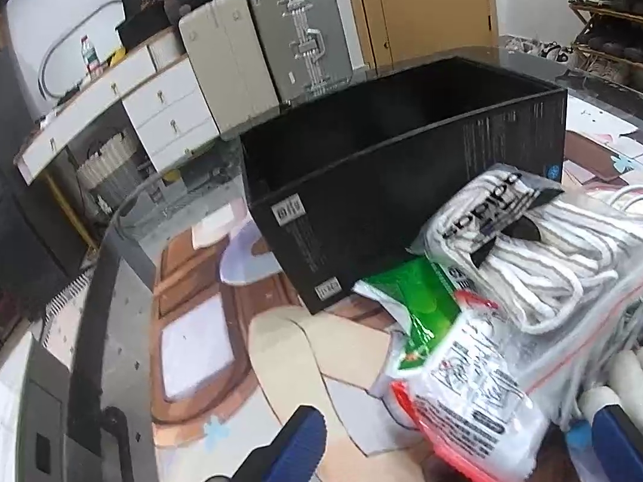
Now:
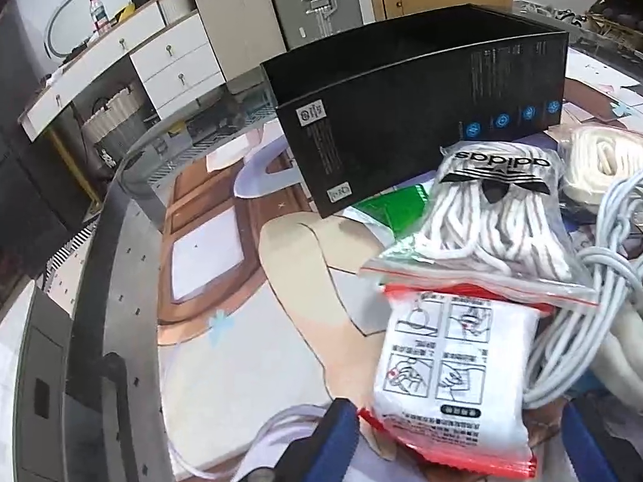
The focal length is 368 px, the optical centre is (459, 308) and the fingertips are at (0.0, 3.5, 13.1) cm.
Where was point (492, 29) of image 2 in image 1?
[483, 85]
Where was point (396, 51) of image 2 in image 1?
[382, 121]
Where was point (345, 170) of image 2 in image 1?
[331, 265]
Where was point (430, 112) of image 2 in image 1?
[421, 193]
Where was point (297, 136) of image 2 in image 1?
[275, 234]
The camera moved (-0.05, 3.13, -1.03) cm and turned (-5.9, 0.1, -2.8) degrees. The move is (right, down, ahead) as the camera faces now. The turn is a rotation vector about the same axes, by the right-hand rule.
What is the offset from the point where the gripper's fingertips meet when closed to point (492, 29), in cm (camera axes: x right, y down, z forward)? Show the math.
Match in image 1: (483, 85)
Lens distortion: too large to triangulate
Depth ≈ 21.6 cm
Right of the camera ≈ 2.5 cm
Down from the camera ≈ -20.9 cm
From the fingertips = (right, down, depth) - fingertips = (2.5, -20.9, 21.6) - (0.0, 3.5, 13.1) = (2.5, -24.4, 8.5) cm
Between the fingers? no
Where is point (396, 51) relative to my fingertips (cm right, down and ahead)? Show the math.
Match in image 1: (382, 121)
Lens distortion: too large to triangulate
Depth ≈ 22.9 cm
Right of the camera ≈ -4.9 cm
Down from the camera ≈ -19.7 cm
From the fingertips = (right, down, depth) - fingertips = (-4.9, -19.7, 22.9) - (0.0, 3.5, 13.1) = (-4.9, -23.2, 9.8) cm
Between the fingers? no
